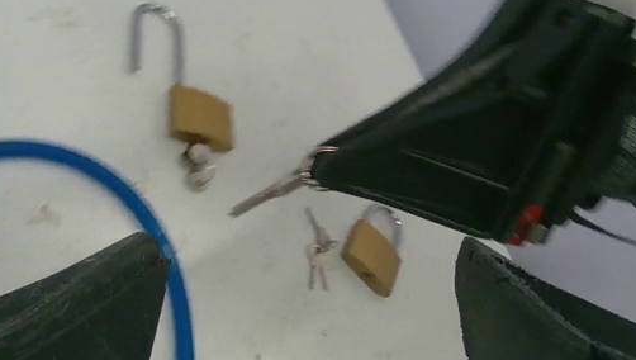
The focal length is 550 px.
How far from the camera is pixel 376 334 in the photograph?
0.534 m

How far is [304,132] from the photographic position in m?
0.569

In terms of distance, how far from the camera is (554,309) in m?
0.091

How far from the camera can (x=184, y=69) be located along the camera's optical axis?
48.3 cm

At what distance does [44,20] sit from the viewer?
1.323 feet

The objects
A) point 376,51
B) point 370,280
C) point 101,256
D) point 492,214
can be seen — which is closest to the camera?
point 101,256

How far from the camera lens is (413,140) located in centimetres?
21.9

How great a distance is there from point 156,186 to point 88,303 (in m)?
0.327

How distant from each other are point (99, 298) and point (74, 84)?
0.337 meters

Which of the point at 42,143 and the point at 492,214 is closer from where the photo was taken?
the point at 492,214

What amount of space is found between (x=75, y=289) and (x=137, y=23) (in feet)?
1.337

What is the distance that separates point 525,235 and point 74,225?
0.928 feet

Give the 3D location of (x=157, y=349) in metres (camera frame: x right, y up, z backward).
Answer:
(-0.109, -0.115, -0.373)

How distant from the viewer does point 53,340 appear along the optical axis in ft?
0.298

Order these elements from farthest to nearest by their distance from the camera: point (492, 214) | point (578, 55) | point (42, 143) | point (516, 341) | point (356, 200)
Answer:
point (356, 200) → point (42, 143) → point (492, 214) → point (578, 55) → point (516, 341)

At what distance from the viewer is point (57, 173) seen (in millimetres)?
368

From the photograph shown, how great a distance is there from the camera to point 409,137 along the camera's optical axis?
21.8 cm

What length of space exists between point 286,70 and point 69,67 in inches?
9.42

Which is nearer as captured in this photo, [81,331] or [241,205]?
[81,331]

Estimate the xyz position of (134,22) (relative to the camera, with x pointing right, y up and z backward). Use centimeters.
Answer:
(-15.3, 13.2, -46.1)

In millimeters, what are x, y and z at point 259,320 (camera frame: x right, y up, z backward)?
(-47, -113, -441)

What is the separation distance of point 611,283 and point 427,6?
1.585ft
